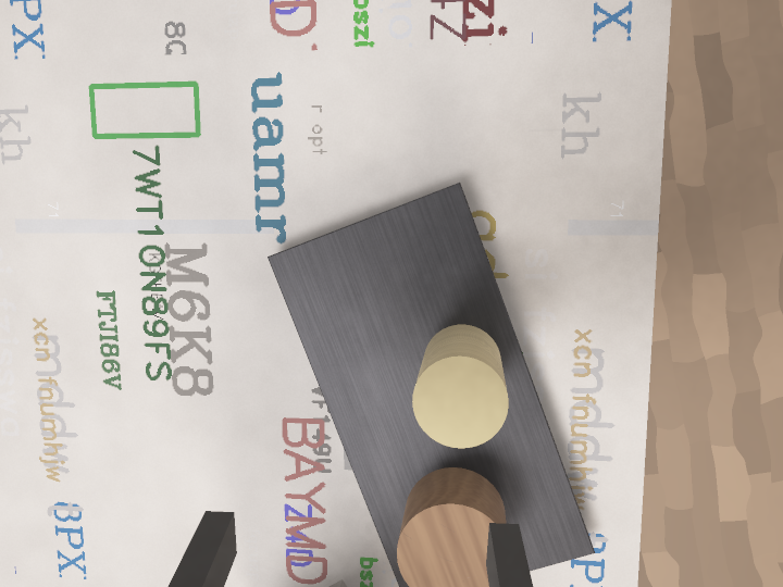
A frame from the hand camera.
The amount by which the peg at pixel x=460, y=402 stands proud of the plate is 0.053 meters.
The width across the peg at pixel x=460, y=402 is 0.032 meters.
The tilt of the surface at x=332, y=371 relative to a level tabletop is 0°.
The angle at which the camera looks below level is 79°.
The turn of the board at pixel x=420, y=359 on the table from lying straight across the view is 69°.
